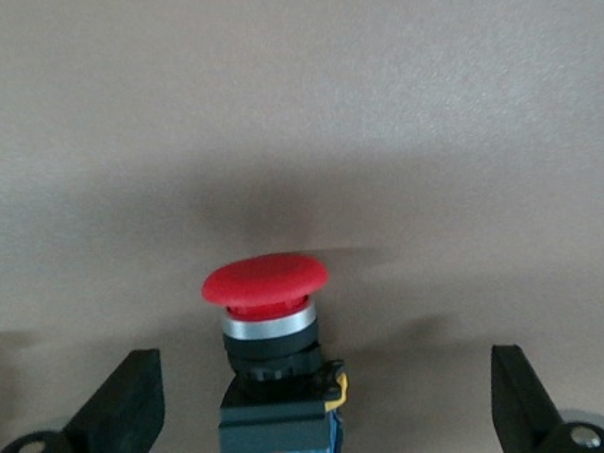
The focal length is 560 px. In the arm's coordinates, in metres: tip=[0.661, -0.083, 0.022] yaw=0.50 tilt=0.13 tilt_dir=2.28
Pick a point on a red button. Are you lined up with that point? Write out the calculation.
Red button: at (270, 363)
Spot straight below the gripper: (335, 325)
Offset right in the picture ~ -0.019 m
Offset up in the picture ~ -0.005 m
Picture right, in the arm's axes = (cos(yaw), sin(yaw)) = (cos(0.50), sin(0.50)) = (0.878, 0.479)
Picture up, in the arm's axes = (-sin(yaw), cos(yaw)) = (-0.479, 0.878)
Move = offset right * picture right + offset up * picture up = -0.019 * (0.878, 0.479) + (-0.005) * (-0.479, 0.878) = (-0.014, -0.013) m
Target = tip + move = (0.661, -0.083) + (-0.014, -0.013) = (0.647, -0.096) m
Distance to move = sqrt((-0.014)**2 + (-0.013)**2) = 0.019 m
Lined up (within 0.02 m)? 0.019 < 0.02, so yes
